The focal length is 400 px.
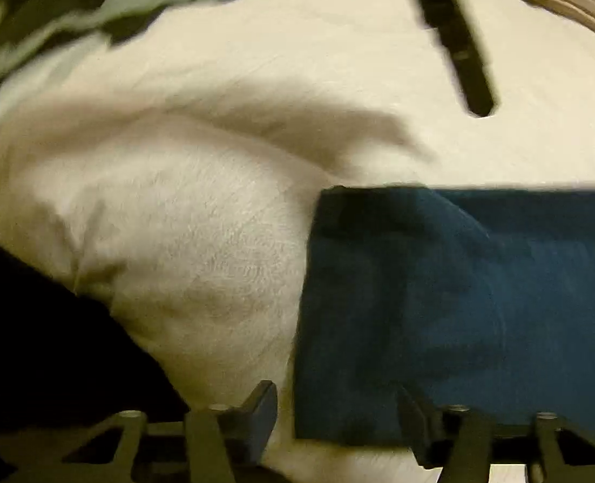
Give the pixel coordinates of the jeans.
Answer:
(526, 310)

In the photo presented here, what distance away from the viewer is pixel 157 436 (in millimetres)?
76

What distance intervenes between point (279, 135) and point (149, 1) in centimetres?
34.6

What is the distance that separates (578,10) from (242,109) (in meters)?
0.631

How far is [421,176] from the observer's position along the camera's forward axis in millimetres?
327

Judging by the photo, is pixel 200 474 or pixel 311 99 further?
pixel 311 99

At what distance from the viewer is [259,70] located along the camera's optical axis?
397mm

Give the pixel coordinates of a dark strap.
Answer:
[452, 29]

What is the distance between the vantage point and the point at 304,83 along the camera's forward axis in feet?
1.267

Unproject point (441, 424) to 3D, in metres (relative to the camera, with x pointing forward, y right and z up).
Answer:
(0.085, 0.034, -0.043)

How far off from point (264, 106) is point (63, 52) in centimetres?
33.8

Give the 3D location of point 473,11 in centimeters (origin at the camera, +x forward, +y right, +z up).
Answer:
(50.1, 25.5, 36.4)

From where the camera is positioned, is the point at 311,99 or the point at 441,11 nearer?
the point at 441,11

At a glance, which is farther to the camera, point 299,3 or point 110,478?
point 299,3

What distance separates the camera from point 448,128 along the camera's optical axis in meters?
0.360

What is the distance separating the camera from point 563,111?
1.274 feet

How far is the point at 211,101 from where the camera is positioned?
37.5 centimetres

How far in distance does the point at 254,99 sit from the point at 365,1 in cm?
25.7

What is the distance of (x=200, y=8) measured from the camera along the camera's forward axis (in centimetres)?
47.1
